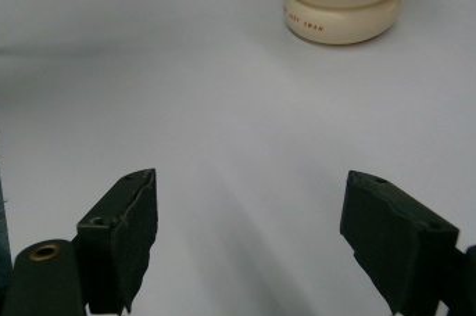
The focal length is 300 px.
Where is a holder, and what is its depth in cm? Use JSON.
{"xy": [342, 21], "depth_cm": 24.3}
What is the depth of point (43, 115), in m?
0.275
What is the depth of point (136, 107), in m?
0.261
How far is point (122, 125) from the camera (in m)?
0.251
